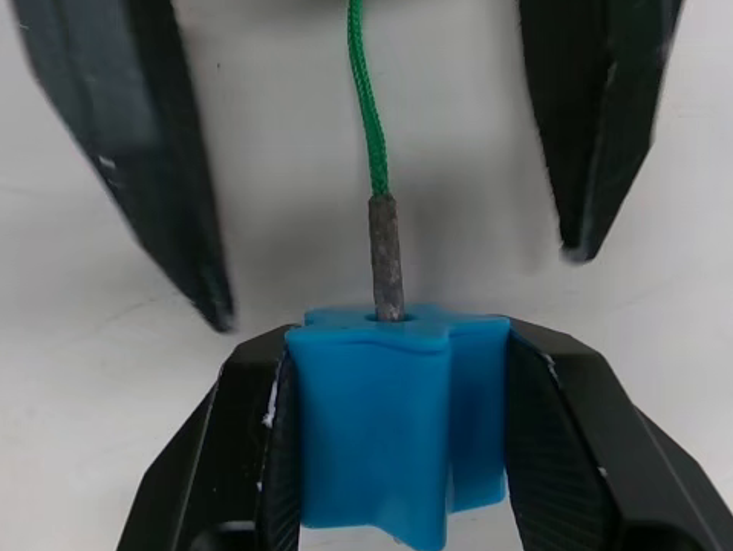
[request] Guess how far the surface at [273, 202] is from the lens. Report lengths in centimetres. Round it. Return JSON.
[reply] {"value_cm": 10}
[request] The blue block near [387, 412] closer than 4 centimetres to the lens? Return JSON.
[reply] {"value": false}
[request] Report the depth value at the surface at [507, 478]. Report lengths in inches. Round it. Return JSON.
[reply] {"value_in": 3}
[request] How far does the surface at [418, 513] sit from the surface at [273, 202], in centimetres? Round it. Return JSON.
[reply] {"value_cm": 5}
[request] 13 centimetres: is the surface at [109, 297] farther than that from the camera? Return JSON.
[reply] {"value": false}
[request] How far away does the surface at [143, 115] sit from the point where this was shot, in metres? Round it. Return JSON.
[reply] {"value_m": 0.07}
